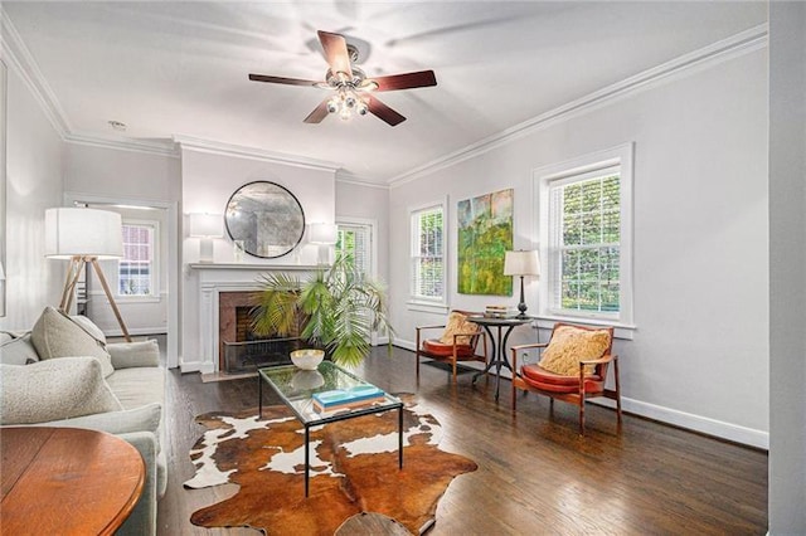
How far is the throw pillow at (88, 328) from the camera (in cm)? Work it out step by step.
Opposite edges: (71, 315), (105, 344)
True size ≈ 32.1 cm
Size in the image = √((105 − 71)² + (344 − 315)²) = 45 px
Focal length ≈ 410 px
Distance = focal length × true size / size in the image = 410 × 32.1 / 45 = 292.5 cm
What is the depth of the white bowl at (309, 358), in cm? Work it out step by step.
Opposite edges: (290, 358), (324, 358)
True size ≈ 25.5 cm
Size in the image = 324 − 290 = 34 px
Distance = focal length × true size / size in the image = 410 × 25.5 / 34 = 307.5 cm
